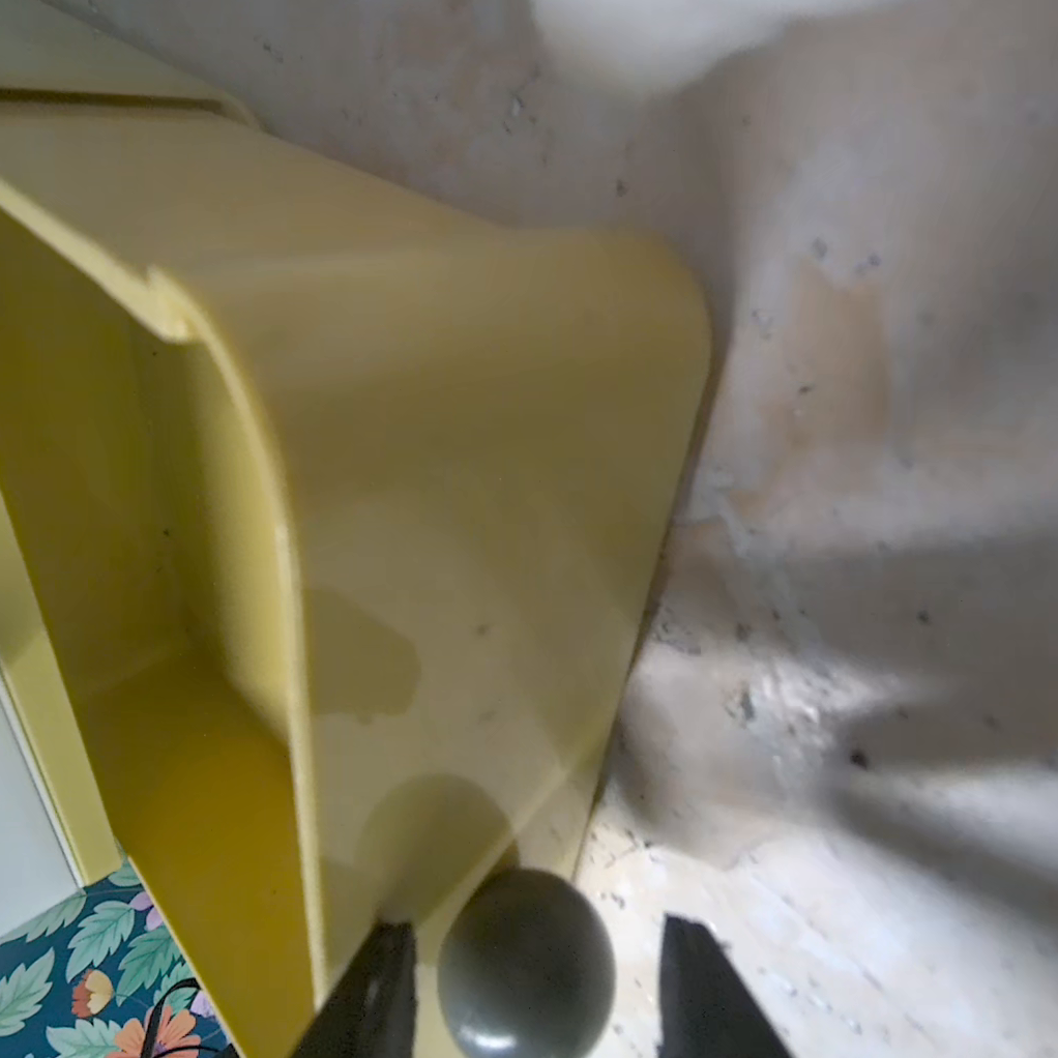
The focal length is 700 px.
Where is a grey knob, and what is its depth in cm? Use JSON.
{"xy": [530, 963], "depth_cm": 9.6}
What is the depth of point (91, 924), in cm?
68.6
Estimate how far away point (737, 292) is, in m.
0.08
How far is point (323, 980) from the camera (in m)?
0.09
